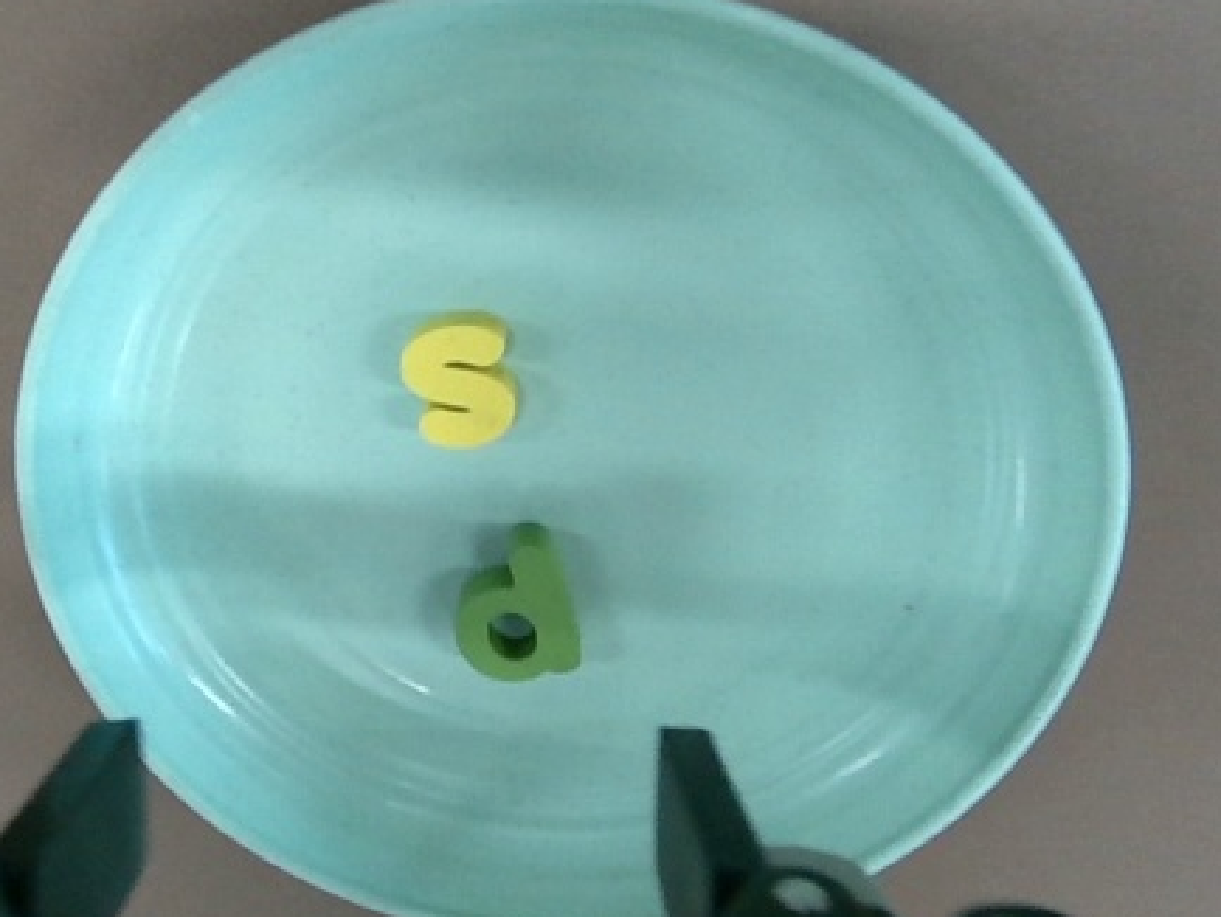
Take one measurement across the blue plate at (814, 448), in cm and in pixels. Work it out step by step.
Actual span ≈ 19.5 cm
Edges: (52, 618), (1087, 290)
Apparent span = √((1087 − 52)² + (618 − 290)²) = 1086 px
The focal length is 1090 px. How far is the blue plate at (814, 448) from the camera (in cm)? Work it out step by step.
Depth = focal length × actual span ÷ apparent span = 1090 × 19.5 ÷ 1086 = 19.6 cm
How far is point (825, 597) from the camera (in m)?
0.221
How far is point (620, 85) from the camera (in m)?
0.182
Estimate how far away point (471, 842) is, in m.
0.245
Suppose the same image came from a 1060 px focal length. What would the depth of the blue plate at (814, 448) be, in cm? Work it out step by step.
Depth = focal length × actual span ÷ apparent span = 1060 × 19.5 ÷ 1086 = 19.0 cm
